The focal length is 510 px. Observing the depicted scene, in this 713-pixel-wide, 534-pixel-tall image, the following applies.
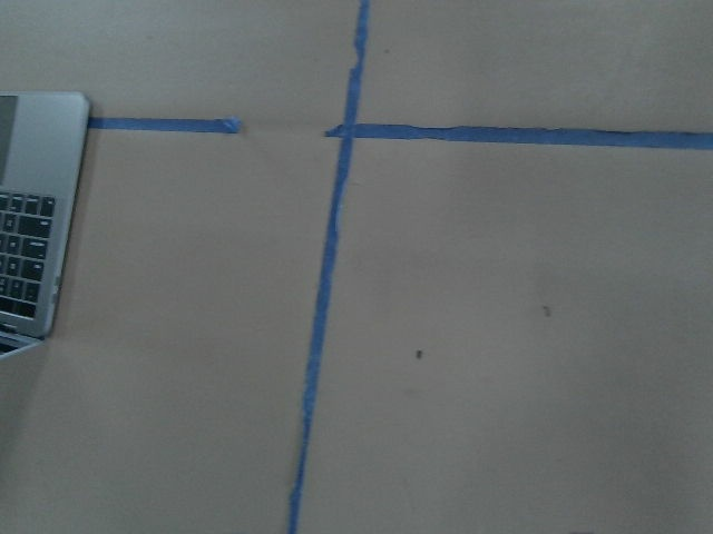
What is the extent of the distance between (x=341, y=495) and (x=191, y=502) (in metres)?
0.120

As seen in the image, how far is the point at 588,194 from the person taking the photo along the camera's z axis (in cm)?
30.7

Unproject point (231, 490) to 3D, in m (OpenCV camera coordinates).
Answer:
(-0.090, 0.161, 0.367)

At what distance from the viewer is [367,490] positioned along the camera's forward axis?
1.096ft

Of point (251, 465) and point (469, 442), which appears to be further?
point (251, 465)

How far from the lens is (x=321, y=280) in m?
0.360

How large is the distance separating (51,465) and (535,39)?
490 millimetres

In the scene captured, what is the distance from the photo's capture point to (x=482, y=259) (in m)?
0.324

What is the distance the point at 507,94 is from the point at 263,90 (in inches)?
7.11

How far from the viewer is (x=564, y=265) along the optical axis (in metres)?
0.307

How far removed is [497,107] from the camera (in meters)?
0.331

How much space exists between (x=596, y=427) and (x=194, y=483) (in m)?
0.278

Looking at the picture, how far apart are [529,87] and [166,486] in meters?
0.381

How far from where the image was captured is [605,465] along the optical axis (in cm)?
28.9

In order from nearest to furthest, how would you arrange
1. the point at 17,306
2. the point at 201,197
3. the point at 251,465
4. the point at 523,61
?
the point at 523,61, the point at 251,465, the point at 201,197, the point at 17,306

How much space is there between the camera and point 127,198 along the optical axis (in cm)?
42.7

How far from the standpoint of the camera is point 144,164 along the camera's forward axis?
42.5cm

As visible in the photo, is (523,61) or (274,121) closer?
(523,61)

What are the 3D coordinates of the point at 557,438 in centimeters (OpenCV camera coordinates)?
(11.6, 10.1, 29.9)

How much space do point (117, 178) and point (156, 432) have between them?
0.211m

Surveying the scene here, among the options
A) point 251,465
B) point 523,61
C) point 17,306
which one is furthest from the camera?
point 17,306

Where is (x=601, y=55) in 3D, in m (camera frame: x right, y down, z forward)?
(0.148, -0.128, 0.313)

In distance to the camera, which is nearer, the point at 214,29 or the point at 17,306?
the point at 214,29
